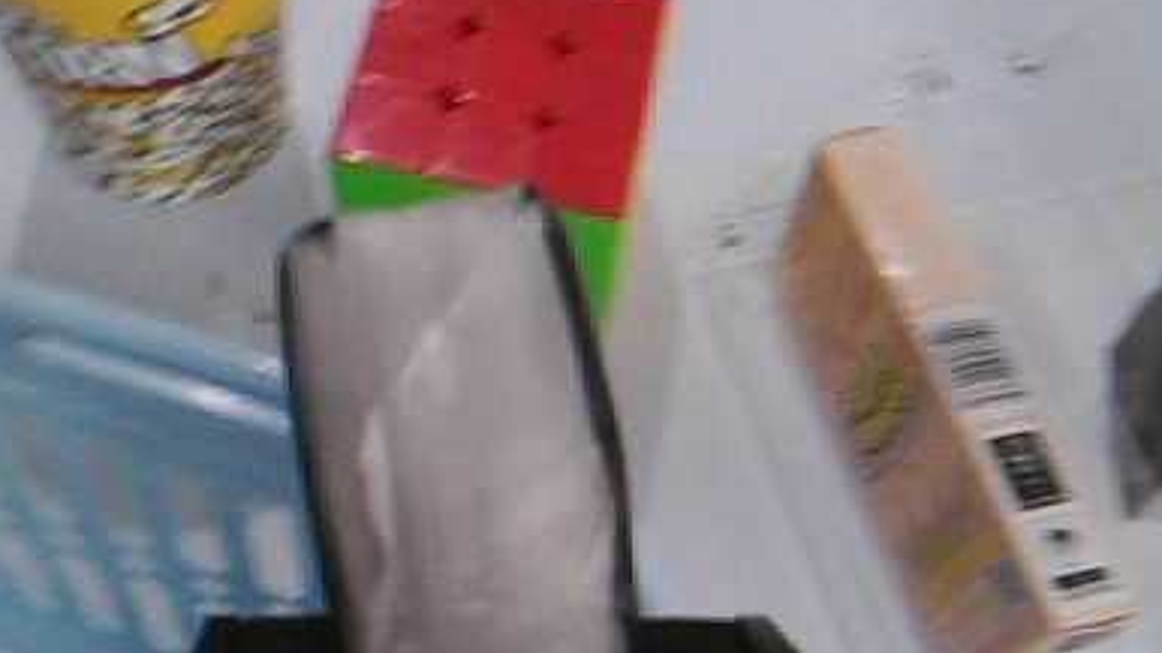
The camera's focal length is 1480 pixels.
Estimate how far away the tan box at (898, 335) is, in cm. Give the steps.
True size ≈ 15.3 cm
Edge pixels: (816, 155), (1043, 650)
Apparent size = √((1043 - 816)² + (650 - 155)²) = 545 px
Distance = focal length × true size / apparent size = 1480 × 15.3 / 545 = 41.5 cm
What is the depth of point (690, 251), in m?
0.517
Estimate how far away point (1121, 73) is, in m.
0.554
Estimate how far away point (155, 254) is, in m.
0.505
